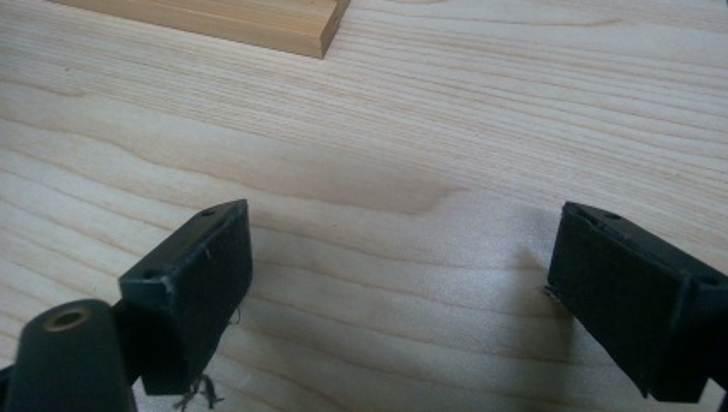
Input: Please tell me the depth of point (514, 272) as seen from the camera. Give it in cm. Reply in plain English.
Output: Point (514, 272) appears at a camera distance of 10.3 centimetres.
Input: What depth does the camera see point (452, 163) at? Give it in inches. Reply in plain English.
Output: Along the camera's viewing axis, point (452, 163) is 4.7 inches out.
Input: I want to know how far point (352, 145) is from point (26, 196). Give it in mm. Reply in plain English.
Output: Point (352, 145) and point (26, 196) sit about 102 millimetres from each other.
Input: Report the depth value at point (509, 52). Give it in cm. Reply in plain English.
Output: The z-distance from the camera to point (509, 52) is 14.2 centimetres.
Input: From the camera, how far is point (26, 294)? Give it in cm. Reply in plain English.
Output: From the lens, point (26, 294) is about 10.1 centimetres away.
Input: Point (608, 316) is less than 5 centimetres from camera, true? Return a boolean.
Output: false
